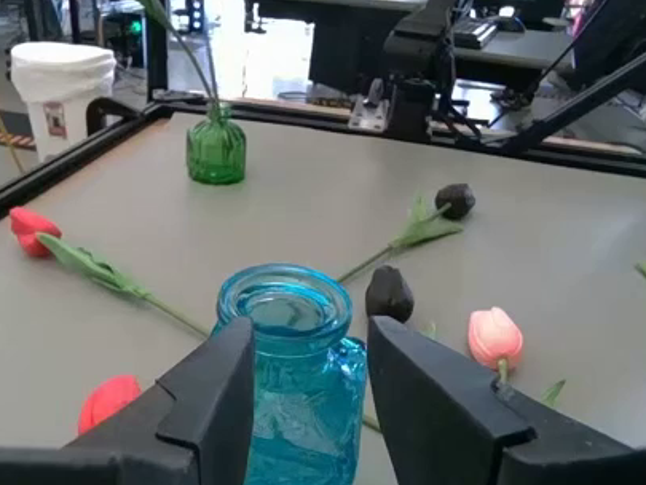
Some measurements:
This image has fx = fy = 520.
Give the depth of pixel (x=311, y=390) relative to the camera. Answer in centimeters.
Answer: ~16.7 centimeters.
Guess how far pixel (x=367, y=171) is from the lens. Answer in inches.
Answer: ~25.5 inches.
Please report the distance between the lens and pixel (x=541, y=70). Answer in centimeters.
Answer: ~122.2 centimeters.
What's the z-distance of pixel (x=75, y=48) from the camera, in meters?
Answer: ~2.481 meters.
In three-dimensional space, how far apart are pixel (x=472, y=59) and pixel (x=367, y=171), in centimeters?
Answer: ~74.2 centimeters.
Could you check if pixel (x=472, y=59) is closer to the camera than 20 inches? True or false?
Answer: False.
